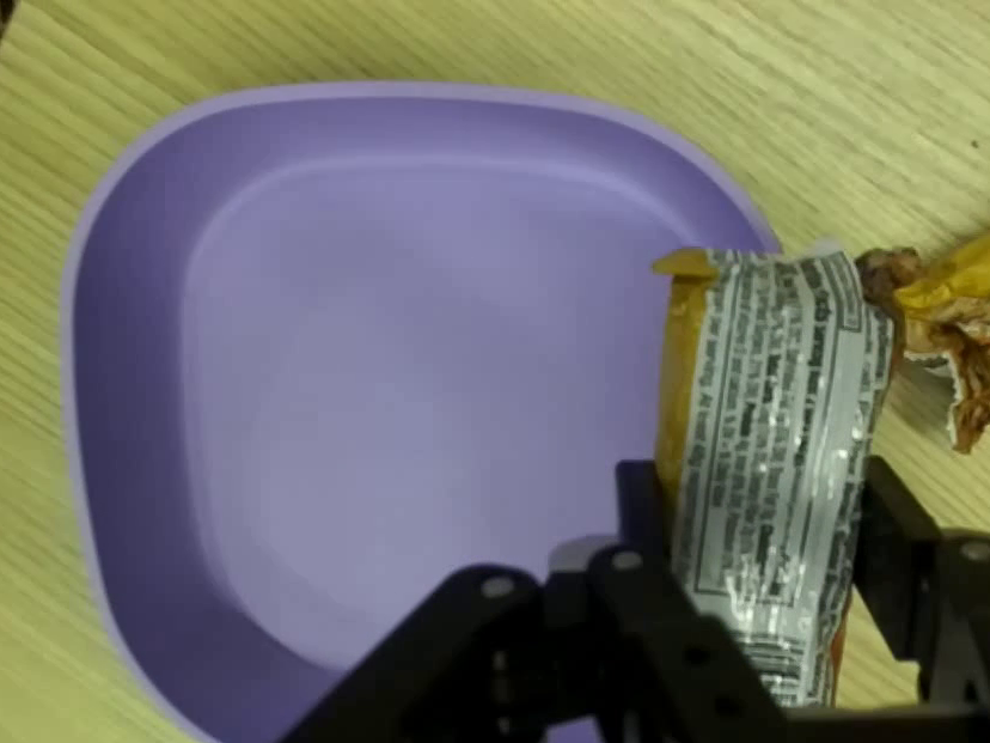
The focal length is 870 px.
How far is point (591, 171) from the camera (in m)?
0.222
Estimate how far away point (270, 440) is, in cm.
25.1
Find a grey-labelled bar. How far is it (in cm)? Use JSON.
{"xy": [776, 395], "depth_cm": 15.0}
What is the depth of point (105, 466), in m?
0.231
